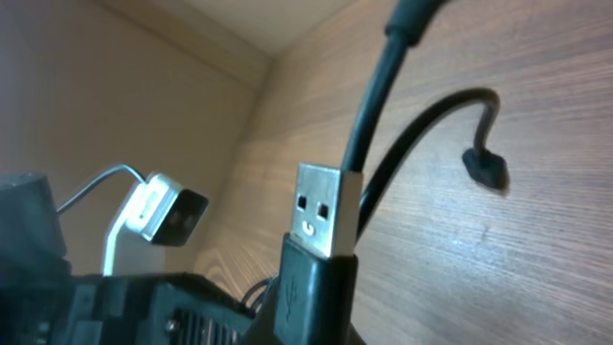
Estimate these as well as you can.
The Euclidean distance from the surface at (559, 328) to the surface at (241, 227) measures 54.0 centimetres.
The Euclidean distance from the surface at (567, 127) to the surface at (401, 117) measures 16.6 centimetres.
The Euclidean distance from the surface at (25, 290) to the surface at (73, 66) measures 68.6 centimetres.
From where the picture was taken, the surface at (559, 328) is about 18.5 centimetres away.
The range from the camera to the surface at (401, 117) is 36.5 centimetres.
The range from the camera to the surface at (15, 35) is 65.0 centimetres.
